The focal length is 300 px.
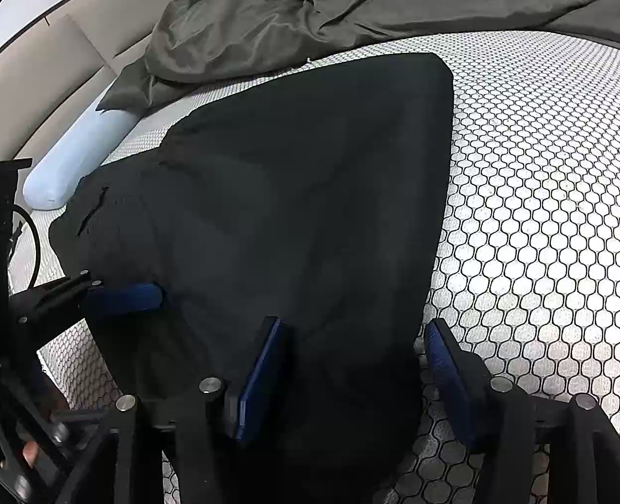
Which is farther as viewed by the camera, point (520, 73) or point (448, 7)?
point (448, 7)

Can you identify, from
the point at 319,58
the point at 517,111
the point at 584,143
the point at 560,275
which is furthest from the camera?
the point at 319,58

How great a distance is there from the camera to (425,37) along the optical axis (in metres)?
0.338

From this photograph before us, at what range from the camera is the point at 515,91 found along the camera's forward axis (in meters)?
0.192

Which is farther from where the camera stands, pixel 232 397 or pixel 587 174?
pixel 587 174

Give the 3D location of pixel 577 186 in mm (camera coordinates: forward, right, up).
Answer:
(122, 153, 38)

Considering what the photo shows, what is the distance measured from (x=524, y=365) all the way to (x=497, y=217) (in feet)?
0.259

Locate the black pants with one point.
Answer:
[291, 189]

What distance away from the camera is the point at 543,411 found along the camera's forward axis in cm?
5.6

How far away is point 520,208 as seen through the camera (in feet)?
0.435

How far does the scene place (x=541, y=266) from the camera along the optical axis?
4.37 inches

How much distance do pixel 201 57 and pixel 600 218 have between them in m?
0.677

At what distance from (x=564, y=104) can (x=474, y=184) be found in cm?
13.9

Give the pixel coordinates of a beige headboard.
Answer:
[20, 85]

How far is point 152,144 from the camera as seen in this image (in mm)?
500

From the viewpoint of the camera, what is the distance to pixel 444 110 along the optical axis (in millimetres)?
162

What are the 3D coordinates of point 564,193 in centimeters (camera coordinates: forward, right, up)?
(12.4, 14.1, 3.3)

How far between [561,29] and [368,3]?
0.315 m

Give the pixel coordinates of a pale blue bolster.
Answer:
(77,159)

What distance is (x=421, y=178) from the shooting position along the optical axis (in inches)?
5.72
